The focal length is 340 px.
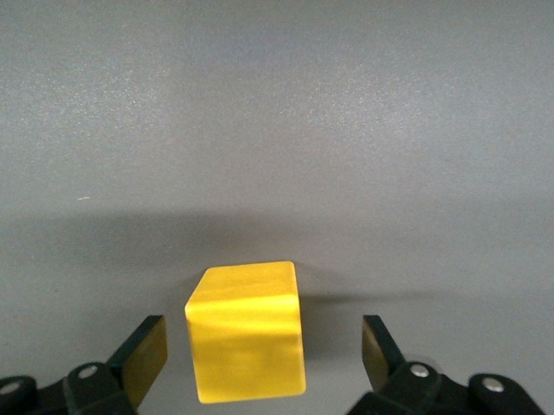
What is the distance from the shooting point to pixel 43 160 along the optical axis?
18.3 centimetres

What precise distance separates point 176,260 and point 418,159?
0.487ft

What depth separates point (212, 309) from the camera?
14.2 cm

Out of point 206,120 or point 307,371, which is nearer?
point 206,120

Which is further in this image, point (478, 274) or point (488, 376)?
point (478, 274)

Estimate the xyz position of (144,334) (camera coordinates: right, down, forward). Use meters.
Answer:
(-0.054, 0.050, 0.134)

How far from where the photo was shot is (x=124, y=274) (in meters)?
0.193

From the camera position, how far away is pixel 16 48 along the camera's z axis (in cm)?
17.4

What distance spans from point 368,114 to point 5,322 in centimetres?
24.2

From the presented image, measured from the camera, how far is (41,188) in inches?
7.28

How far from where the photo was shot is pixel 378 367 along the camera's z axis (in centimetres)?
12.1

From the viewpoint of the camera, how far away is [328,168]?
186 mm

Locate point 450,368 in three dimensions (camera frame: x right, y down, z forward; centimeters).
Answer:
(10.6, 9.9, 20.5)

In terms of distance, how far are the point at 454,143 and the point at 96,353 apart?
24.2 centimetres

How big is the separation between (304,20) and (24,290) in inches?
8.64

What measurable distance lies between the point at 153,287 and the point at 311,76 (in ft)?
0.487

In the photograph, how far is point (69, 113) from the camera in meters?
0.179

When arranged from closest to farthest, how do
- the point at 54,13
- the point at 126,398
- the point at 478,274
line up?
the point at 126,398 → the point at 54,13 → the point at 478,274

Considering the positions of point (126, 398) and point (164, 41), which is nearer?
point (126, 398)

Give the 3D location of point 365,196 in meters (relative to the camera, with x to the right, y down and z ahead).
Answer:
(0.048, -0.007, 0.188)

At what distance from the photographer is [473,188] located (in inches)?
7.43

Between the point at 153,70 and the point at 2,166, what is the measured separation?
10.0cm

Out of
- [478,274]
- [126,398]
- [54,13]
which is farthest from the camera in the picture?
[478,274]
